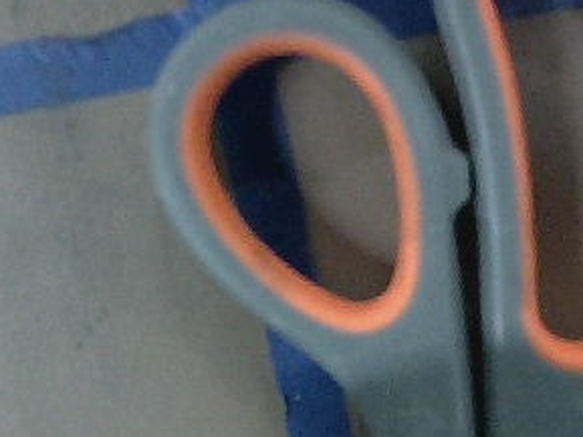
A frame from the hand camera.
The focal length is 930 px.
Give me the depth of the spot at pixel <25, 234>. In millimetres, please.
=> Depth: 146mm.
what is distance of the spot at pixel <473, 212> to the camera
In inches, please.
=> That's 5.2in.
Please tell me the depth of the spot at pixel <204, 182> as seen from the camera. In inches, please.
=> Around 5.2in.
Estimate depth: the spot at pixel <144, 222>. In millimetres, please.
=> Estimated at 143mm.
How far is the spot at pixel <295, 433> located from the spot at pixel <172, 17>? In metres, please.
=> Roughly 0.065m in a straight line.
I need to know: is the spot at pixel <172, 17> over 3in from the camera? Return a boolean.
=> true
